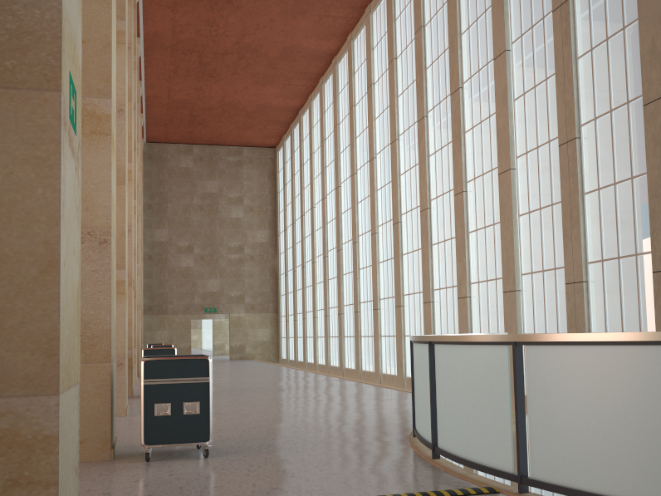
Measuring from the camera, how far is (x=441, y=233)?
26491 millimetres

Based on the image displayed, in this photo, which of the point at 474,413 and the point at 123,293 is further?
the point at 123,293

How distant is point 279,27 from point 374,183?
10.00m

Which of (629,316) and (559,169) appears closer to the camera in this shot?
(629,316)

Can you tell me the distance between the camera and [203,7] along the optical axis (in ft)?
116

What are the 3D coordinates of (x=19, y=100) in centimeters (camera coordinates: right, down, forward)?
(-211, -100, 506)

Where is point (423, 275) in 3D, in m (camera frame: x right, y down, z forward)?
(3.54, 1.04, 27.74)

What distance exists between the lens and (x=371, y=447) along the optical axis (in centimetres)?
1165

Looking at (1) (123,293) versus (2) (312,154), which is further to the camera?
(2) (312,154)

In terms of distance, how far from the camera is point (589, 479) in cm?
711

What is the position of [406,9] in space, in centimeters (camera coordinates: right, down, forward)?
(312, -974, 3042)

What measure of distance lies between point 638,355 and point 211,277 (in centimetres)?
5350

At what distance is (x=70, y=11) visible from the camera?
571 centimetres

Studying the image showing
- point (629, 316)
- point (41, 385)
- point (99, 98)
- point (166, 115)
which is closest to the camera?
point (41, 385)

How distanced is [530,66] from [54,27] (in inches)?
681

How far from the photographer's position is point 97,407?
11.1m

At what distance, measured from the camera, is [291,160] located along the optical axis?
54149mm

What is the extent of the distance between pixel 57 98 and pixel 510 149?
1759cm

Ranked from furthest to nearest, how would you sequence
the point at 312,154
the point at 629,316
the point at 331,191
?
1. the point at 312,154
2. the point at 331,191
3. the point at 629,316

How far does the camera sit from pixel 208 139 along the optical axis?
191 feet

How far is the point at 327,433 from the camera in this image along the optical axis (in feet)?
44.2

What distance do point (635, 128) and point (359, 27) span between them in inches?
912

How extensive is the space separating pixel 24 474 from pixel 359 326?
1258 inches
